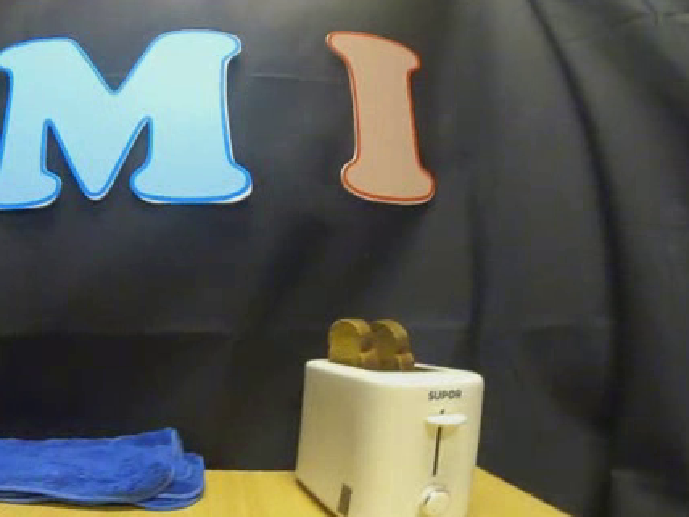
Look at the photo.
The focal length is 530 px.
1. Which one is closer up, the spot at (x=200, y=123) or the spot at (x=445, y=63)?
The spot at (x=200, y=123).
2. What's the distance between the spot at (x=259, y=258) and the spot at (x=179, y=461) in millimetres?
297 mm.
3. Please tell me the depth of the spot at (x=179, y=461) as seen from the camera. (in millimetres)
519 mm.
